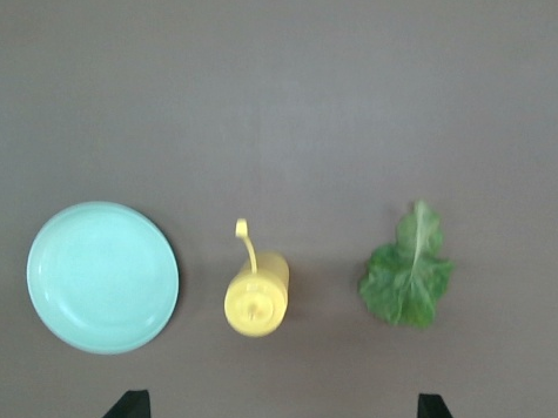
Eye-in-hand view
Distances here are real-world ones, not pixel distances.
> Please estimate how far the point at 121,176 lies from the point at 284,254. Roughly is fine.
24 centimeters
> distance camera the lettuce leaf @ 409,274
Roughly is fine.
58 centimeters
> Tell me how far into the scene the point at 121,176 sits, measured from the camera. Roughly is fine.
62 centimeters
